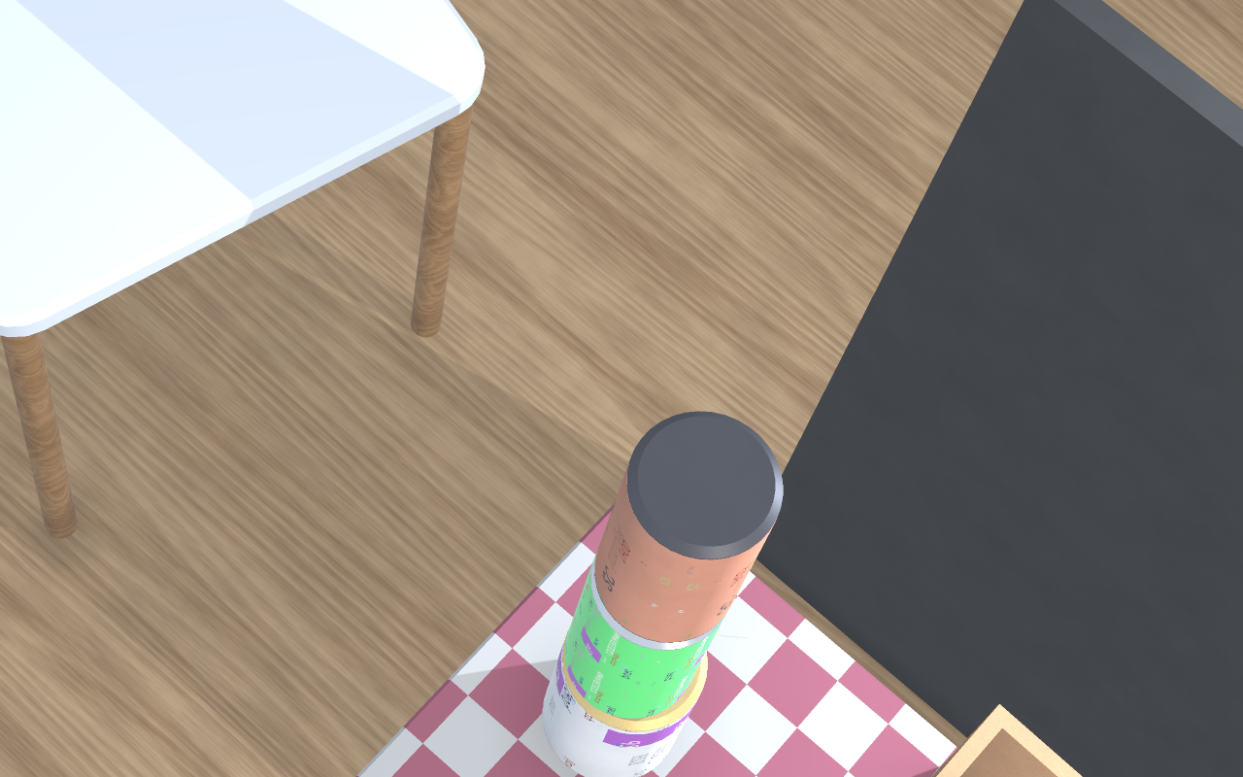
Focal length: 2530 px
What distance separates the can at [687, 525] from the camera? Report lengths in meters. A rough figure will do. Depth: 1.0 m.
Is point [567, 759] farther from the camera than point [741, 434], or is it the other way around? I think point [567, 759].
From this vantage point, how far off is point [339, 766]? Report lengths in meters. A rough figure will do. Close to 2.2 m.
